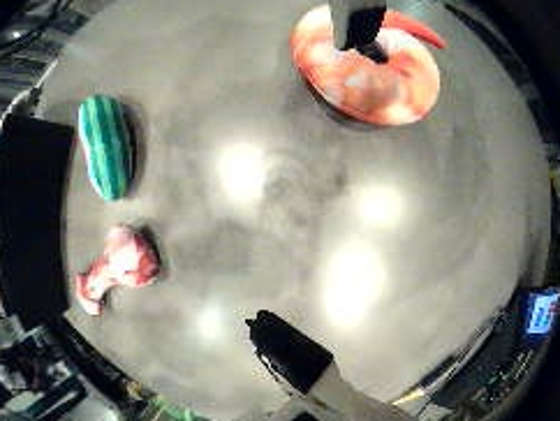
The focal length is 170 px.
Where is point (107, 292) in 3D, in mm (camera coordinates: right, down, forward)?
(-236, 110, 149)

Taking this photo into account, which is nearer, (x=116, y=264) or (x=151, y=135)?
(x=116, y=264)

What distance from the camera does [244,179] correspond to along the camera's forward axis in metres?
0.134

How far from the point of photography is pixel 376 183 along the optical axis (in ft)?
0.426

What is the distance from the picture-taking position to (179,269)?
0.140 metres

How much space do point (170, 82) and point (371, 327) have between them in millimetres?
311

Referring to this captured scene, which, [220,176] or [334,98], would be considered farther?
[220,176]

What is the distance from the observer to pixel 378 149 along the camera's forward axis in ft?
0.422

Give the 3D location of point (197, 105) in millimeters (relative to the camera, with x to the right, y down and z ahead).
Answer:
(-70, -98, 134)

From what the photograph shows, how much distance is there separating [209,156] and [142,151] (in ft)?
0.261

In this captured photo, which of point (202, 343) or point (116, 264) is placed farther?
point (202, 343)

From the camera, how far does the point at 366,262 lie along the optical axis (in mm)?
132

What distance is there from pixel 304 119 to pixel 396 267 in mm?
142

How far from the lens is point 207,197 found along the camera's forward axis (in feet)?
0.446

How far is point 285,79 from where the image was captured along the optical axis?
0.426 ft

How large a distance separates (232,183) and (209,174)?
0.022 m

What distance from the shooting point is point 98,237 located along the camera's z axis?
14.4 centimetres

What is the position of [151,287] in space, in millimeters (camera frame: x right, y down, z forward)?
(-137, 83, 143)

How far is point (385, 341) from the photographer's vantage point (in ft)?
0.435

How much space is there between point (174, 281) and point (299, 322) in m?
0.126

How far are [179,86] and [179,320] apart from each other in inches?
9.61
